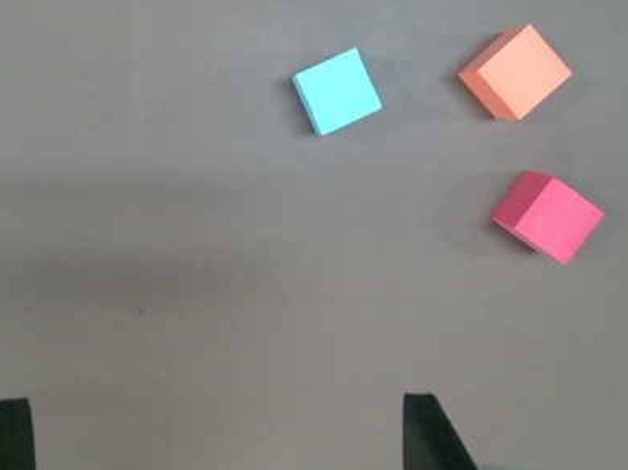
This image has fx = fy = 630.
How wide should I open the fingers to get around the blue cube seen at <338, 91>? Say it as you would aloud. six centimetres
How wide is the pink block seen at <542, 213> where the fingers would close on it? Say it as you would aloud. eight centimetres
